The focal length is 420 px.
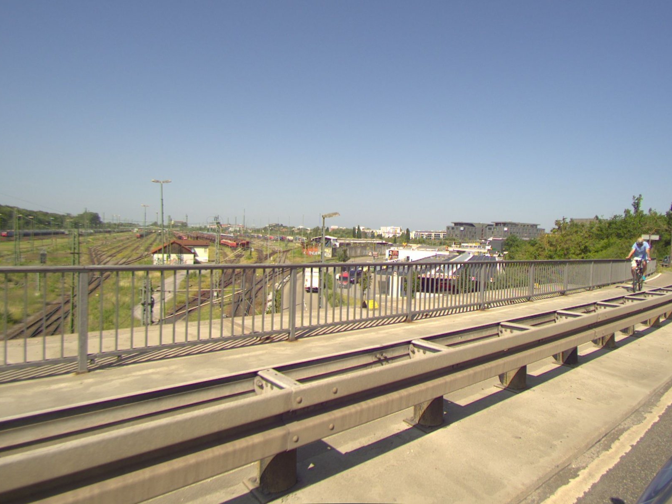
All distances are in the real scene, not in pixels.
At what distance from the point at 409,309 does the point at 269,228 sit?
40.8 meters

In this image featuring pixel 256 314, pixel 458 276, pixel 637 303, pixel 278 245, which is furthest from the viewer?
pixel 278 245

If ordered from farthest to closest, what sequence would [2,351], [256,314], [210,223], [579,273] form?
[210,223] → [256,314] → [2,351] → [579,273]

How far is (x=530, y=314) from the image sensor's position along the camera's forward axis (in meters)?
8.09

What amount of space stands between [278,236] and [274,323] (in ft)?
119

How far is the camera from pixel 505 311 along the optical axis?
832 cm

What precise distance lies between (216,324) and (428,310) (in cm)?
3960

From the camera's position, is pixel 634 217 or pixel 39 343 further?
pixel 634 217

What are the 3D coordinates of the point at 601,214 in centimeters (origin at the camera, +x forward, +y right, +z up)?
(7324, 4790, 651)

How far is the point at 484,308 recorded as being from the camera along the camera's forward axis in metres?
8.53

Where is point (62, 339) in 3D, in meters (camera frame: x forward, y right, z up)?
(36.39, -23.09, -7.13)

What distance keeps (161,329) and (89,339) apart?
648 cm

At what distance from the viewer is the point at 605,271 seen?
1413 centimetres

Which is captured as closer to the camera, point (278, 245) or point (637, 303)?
point (637, 303)

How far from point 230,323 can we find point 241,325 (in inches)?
64.7

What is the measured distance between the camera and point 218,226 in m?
53.6

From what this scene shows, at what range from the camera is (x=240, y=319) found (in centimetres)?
4735

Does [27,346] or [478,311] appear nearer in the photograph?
[478,311]

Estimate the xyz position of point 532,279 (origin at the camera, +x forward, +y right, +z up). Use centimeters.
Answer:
(1002, 481, -65)

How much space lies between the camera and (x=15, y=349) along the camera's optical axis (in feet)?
113

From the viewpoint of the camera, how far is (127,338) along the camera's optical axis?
3798 cm

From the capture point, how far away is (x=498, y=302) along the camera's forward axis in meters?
9.66

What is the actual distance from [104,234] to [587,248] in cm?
5865
